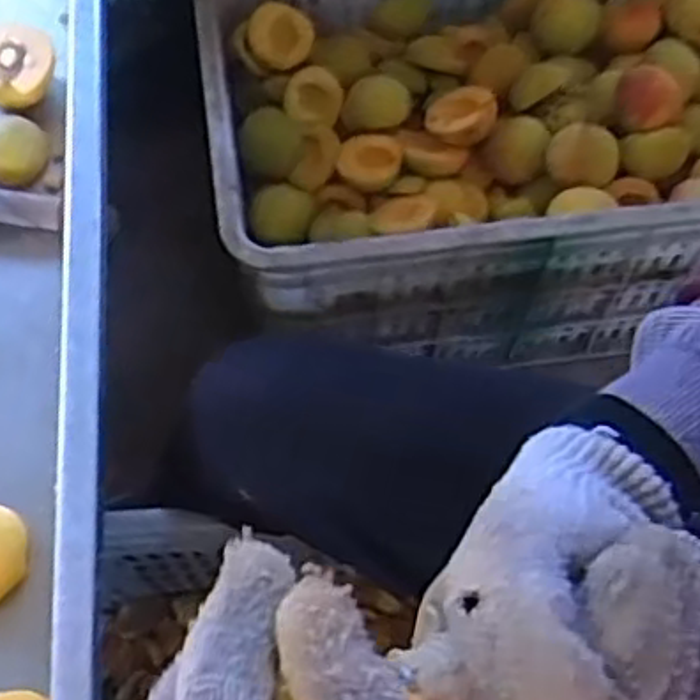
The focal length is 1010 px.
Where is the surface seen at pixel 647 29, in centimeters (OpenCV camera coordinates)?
(28.5, -30.9, 98.0)

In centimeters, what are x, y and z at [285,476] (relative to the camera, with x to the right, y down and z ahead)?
(-3.7, 7.1, 57.2)

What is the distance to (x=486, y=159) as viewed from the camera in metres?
0.944

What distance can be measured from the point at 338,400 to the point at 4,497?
0.677 ft

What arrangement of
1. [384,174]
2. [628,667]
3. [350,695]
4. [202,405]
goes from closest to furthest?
[350,695] < [628,667] < [202,405] < [384,174]

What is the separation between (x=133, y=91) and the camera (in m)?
1.105

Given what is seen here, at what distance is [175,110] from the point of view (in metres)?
1.126

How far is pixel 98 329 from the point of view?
1.955 ft

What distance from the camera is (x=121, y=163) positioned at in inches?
40.50

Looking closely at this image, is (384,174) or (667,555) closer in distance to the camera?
(667,555)

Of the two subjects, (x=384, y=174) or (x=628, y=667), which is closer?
(x=628, y=667)

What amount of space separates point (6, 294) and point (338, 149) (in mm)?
394

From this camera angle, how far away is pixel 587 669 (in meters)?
0.271

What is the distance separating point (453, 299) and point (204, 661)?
67.3 cm

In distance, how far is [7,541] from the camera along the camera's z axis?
56.8cm

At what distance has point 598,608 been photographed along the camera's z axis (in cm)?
29.3

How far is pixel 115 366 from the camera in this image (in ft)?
3.490

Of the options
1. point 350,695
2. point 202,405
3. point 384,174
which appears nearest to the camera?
point 350,695

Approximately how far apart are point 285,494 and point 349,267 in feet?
0.910

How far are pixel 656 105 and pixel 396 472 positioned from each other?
20.20 inches

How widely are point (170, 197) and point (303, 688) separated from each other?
0.855 m

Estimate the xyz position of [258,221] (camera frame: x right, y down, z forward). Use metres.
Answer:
(-0.085, -0.119, 0.931)
